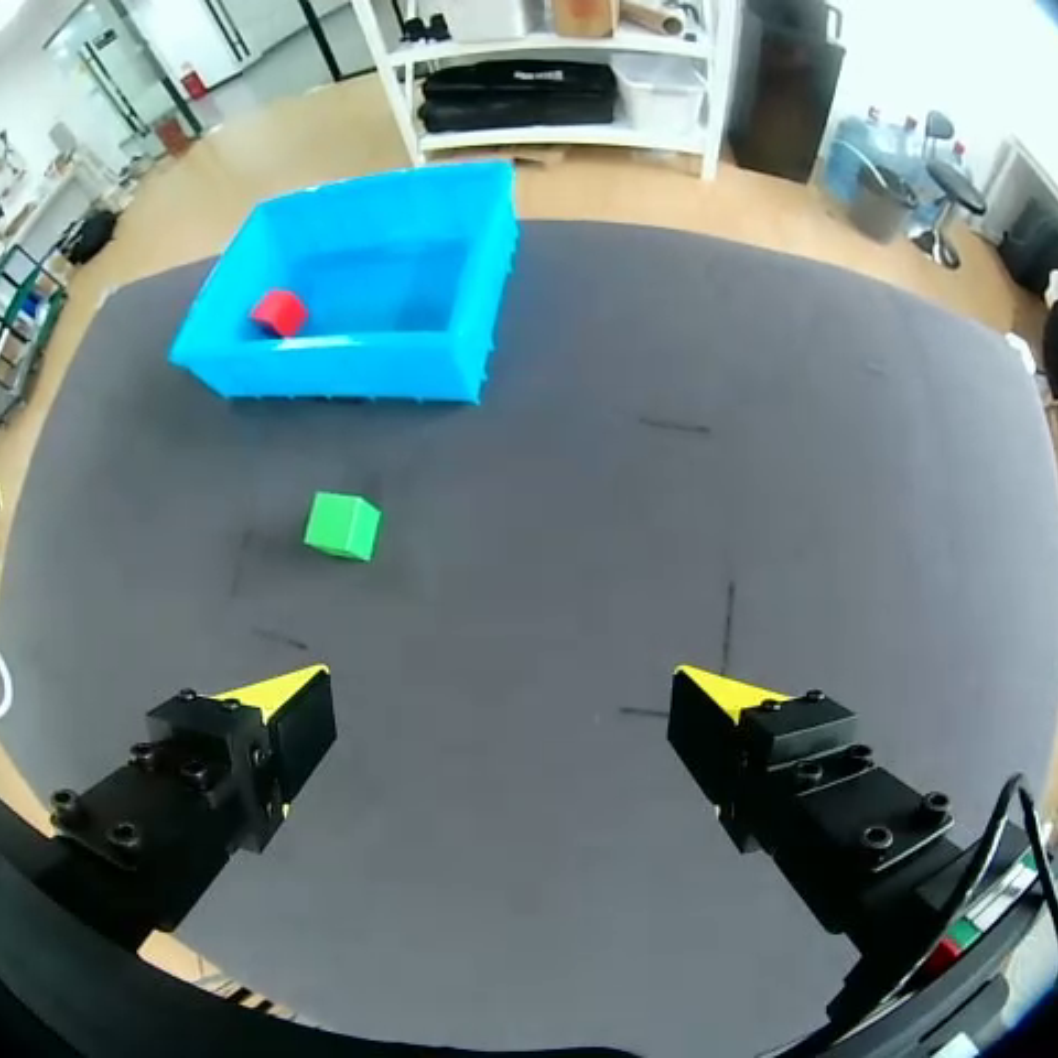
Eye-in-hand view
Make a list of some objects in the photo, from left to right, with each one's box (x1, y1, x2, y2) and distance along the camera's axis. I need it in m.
- blue plastic bin: [170, 161, 518, 403], 0.325 m
- red cube: [251, 289, 309, 337], 0.299 m
- green cube: [304, 492, 381, 562], 0.242 m
- white shelf: [419, 117, 705, 154], 1.187 m

